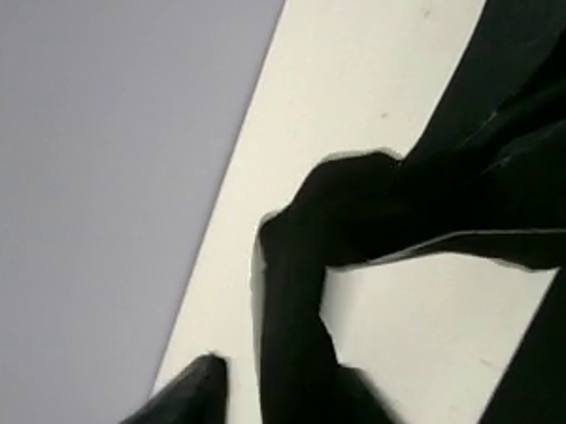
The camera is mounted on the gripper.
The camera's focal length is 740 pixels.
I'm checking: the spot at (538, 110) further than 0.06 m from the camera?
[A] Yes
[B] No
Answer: A
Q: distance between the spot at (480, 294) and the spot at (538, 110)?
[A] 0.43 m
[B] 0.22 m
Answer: A
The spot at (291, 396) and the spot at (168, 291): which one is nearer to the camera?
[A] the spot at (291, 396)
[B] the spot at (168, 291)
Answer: A
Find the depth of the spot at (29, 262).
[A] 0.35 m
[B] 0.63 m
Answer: B
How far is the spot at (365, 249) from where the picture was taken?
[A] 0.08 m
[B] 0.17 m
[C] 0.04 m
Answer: B
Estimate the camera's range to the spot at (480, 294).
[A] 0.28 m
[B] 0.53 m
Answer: B
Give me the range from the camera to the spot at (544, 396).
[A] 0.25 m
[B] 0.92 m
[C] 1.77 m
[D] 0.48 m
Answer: D
